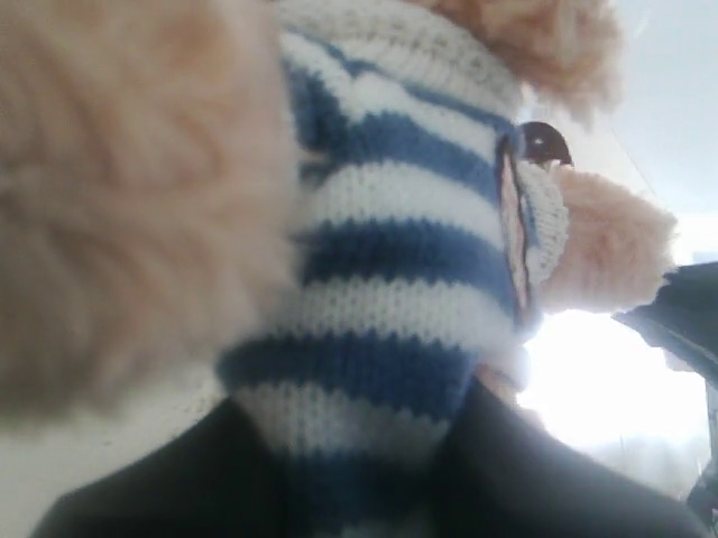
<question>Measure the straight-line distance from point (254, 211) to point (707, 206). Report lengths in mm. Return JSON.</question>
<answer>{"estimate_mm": 1567}</answer>
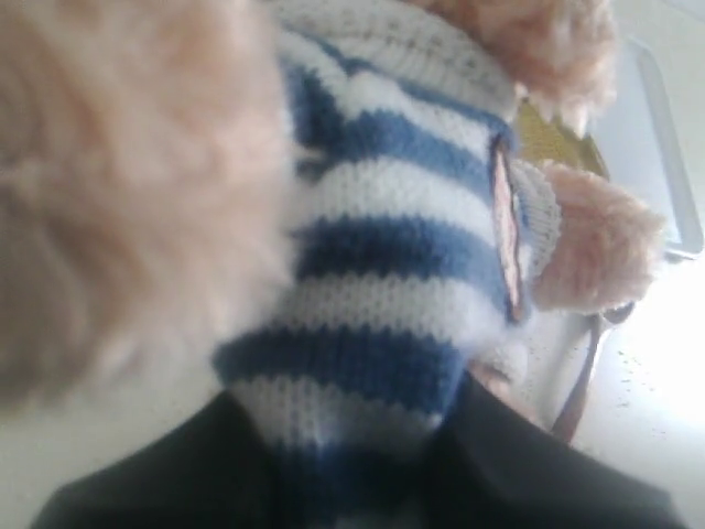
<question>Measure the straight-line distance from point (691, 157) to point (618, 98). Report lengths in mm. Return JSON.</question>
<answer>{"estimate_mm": 134}</answer>
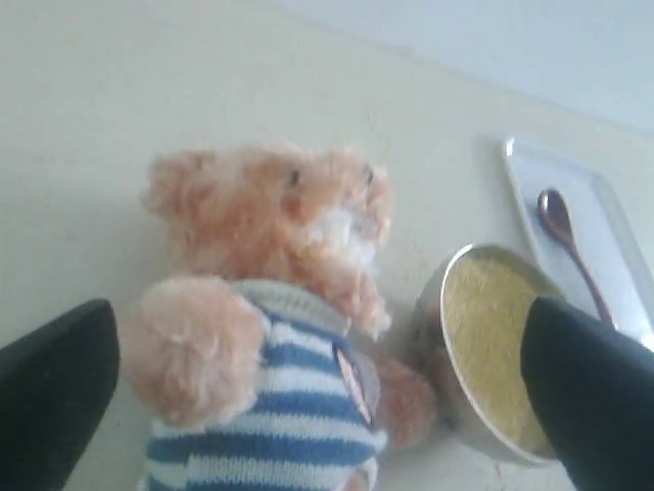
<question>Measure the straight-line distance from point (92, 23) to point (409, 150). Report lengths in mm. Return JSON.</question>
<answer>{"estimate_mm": 298}</answer>
